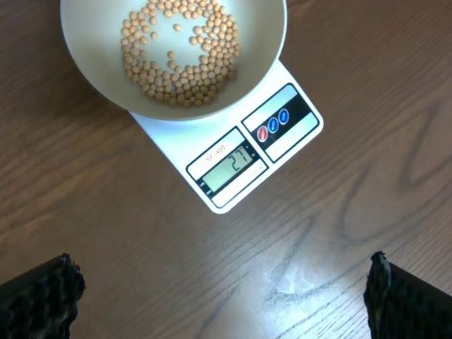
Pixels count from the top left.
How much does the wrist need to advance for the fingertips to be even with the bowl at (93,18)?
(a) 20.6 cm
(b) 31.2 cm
(a)
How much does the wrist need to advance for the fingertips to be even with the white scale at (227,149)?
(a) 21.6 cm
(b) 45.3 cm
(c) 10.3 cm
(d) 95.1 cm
(a)
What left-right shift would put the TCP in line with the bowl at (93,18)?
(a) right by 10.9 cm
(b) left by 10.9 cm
(b)
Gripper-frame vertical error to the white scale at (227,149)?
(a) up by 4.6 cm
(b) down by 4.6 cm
(b)
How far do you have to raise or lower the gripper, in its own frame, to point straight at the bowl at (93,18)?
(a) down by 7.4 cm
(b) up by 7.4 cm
(b)
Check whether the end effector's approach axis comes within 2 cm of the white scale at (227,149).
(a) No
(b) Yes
(a)
